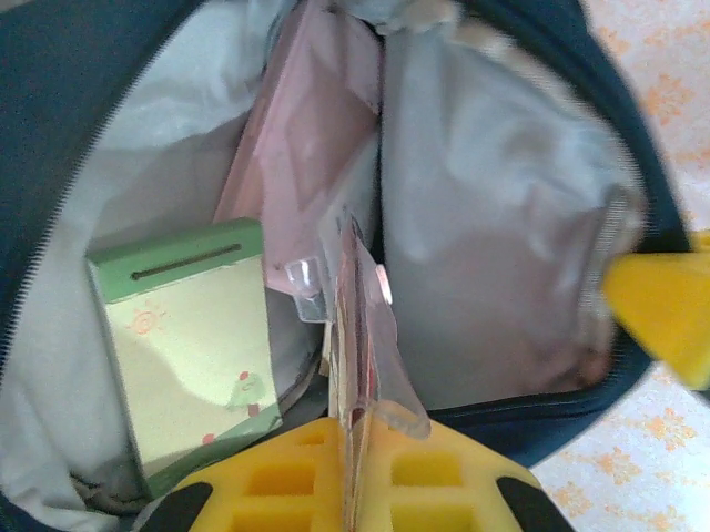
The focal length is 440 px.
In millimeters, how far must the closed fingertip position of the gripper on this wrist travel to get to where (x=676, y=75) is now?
617

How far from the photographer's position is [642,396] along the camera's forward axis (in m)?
0.56

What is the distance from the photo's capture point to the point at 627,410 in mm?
576

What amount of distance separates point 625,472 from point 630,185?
620 mm

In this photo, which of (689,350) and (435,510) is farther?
(689,350)

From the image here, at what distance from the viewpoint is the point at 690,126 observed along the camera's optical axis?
19.89 inches

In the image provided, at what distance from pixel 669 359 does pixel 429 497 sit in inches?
3.97

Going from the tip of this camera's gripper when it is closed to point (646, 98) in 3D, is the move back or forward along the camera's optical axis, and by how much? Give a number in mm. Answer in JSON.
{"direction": "forward", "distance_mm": 431}

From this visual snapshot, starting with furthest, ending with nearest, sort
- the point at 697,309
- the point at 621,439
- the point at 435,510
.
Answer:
the point at 621,439
the point at 697,309
the point at 435,510

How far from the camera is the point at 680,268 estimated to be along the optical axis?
0.12m

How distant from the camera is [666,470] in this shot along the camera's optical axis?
561mm

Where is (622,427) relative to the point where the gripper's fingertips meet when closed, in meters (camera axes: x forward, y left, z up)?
(0.491, -0.369, -0.182)

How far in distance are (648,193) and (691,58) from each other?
0.52 metres

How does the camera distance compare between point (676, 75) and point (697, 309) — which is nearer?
point (697, 309)

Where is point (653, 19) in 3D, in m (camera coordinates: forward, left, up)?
(0.508, -0.357, 0.291)

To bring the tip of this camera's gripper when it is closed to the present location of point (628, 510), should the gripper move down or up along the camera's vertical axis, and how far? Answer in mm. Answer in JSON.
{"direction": "down", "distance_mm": 299}

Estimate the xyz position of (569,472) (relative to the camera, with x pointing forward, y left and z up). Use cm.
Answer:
(63.1, -32.1, -30.1)

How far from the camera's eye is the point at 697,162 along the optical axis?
0.51 m

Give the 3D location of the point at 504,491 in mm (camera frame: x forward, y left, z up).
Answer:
(59, -21, -31)

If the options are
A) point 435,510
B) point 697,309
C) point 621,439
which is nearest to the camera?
point 435,510

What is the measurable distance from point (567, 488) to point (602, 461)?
72 mm

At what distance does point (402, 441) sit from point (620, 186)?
0.375 ft

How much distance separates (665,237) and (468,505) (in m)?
0.11

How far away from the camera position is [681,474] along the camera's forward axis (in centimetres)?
55.3

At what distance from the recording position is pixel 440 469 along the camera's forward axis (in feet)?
0.23

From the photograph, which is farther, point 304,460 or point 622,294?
point 622,294

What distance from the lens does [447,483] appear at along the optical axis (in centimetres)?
7.0
